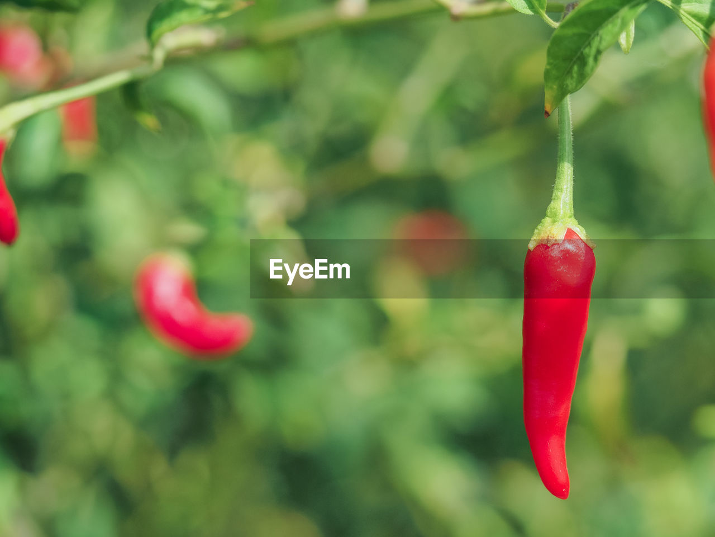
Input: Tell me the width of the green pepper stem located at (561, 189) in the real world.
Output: 4 millimeters
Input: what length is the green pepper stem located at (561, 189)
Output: 28 millimeters
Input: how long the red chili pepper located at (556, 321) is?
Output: 76 millimeters
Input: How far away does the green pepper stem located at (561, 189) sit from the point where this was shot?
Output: 204 millimeters
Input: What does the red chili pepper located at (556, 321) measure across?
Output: 12 millimeters
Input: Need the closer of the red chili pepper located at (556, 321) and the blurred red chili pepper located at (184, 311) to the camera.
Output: The red chili pepper
